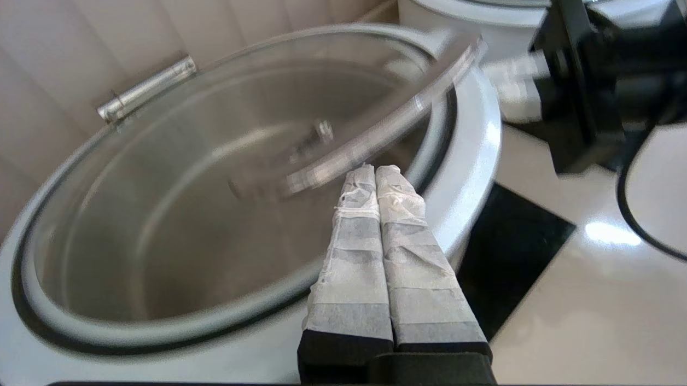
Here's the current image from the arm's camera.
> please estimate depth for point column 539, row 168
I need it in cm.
38
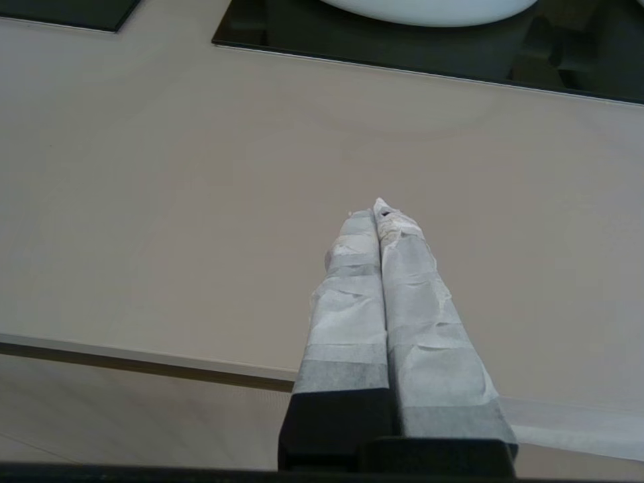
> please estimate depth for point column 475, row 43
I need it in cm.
38
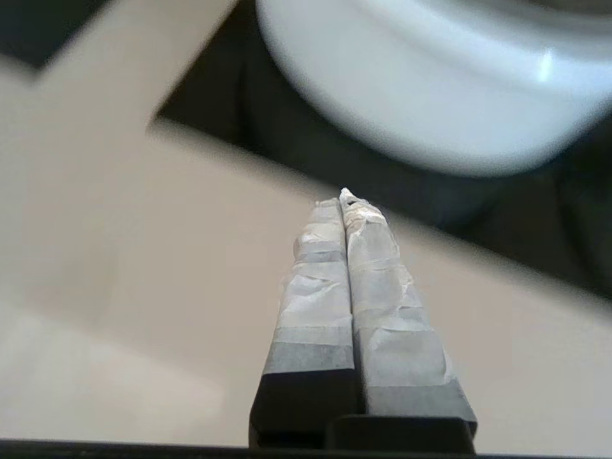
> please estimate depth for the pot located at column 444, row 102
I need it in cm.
25
